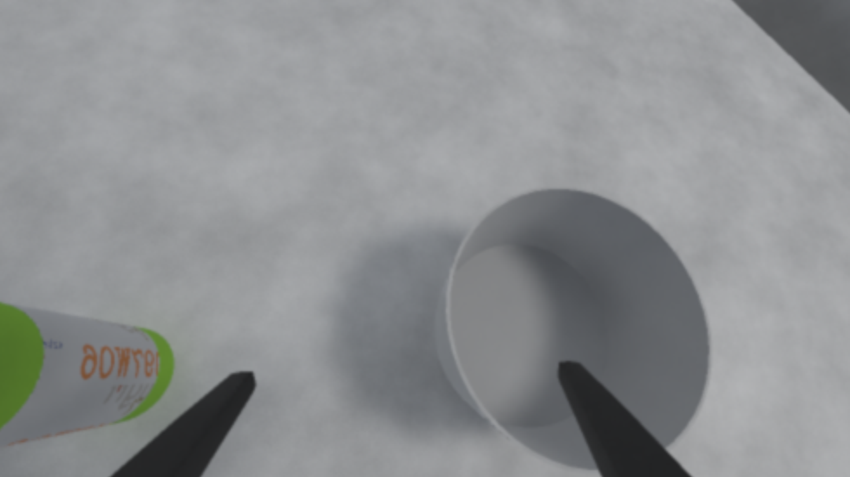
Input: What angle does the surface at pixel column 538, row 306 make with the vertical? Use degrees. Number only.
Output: 90
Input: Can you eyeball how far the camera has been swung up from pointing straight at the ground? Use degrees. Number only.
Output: 21
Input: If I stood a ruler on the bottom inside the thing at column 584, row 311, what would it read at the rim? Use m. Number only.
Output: 0.069
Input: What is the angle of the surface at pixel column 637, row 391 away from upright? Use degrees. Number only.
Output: 5
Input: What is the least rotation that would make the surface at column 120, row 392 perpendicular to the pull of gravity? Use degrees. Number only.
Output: 90
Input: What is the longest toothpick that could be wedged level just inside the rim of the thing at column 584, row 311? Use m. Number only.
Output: 0.120
